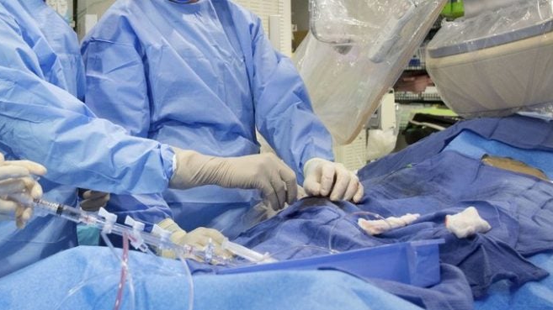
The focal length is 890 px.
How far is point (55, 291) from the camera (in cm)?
142.1
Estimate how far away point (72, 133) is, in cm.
167.1
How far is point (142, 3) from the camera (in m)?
2.151
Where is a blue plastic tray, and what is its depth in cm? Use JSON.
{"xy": [371, 263], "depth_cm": 142.8}
